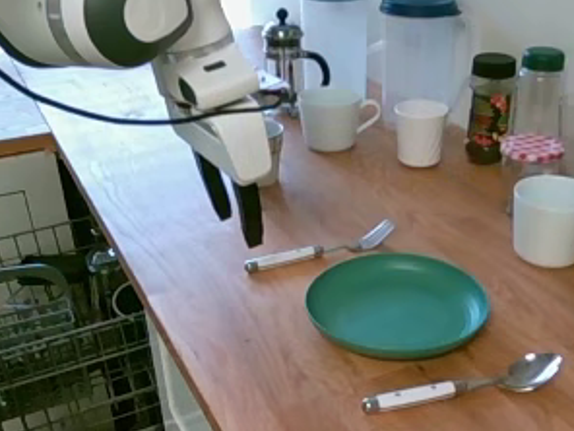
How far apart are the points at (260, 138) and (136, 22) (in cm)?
15.2
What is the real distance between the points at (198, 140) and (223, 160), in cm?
6.9
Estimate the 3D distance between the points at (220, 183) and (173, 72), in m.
0.18
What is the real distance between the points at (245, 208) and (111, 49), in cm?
21.9
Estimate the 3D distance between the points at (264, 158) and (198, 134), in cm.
10.2
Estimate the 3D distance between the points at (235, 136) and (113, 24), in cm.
14.6
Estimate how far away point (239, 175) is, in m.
0.73
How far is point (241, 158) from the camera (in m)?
0.72
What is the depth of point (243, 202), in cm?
78.8
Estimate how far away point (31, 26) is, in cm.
64.5
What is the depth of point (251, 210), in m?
0.80
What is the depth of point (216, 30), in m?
0.71
